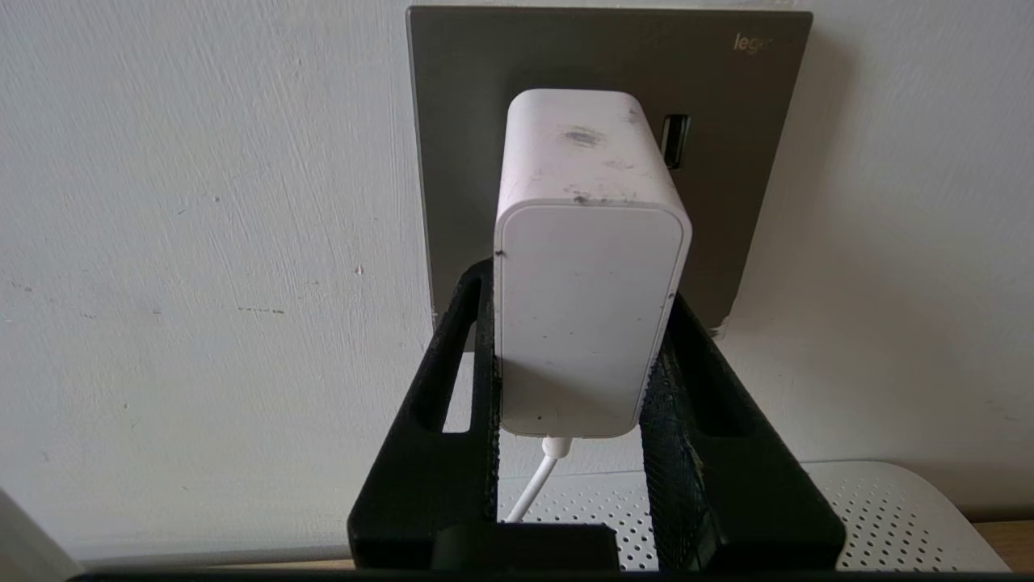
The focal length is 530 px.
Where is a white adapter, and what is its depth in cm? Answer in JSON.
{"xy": [594, 229], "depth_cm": 8.3}
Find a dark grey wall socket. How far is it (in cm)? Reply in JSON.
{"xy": [705, 63], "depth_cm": 11.7}
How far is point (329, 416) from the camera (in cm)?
18.0
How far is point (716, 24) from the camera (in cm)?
11.3
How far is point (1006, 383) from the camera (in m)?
0.197
